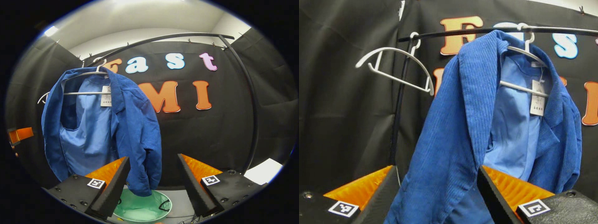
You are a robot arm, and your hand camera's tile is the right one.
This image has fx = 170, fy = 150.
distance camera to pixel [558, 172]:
0.36 metres.
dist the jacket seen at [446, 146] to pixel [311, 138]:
0.54 metres.
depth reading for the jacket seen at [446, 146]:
0.23 metres.
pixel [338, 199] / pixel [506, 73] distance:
0.36 metres.
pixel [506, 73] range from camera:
0.34 metres.
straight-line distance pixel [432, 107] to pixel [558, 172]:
0.39 metres.
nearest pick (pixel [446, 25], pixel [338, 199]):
Pixel [338, 199].
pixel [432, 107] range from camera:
0.25 metres.
